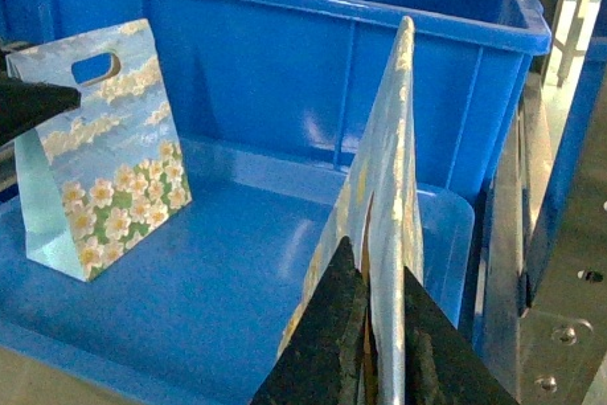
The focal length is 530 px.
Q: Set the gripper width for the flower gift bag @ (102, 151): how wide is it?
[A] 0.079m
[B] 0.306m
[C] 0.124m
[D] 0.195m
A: [C] 0.124m
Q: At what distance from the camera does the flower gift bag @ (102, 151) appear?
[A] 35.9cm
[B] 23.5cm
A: [A] 35.9cm
